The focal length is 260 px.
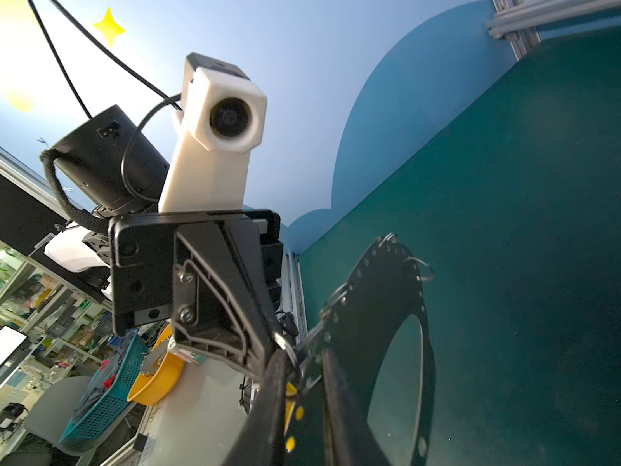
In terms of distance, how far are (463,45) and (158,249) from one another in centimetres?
73.4

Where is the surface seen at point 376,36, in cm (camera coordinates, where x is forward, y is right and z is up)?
(54.8, 14.4, 40.3)

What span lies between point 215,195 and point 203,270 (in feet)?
0.145

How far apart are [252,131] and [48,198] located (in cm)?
73.8

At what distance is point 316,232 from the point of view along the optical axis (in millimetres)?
737

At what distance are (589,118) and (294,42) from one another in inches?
20.21

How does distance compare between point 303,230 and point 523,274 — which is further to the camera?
point 303,230

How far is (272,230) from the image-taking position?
18.3 centimetres

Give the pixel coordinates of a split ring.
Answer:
[285,343]

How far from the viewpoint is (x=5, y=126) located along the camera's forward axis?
53.3 centimetres

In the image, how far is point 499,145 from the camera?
453mm

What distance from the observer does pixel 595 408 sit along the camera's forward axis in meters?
0.223

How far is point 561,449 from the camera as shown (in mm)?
223

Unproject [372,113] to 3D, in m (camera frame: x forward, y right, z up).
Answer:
(0.616, 0.147, 0.271)

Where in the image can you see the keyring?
(336, 296)

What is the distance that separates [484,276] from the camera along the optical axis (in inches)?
13.40

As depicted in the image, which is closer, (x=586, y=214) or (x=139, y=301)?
(x=139, y=301)

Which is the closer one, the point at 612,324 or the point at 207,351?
the point at 207,351

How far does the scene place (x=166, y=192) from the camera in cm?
13.8
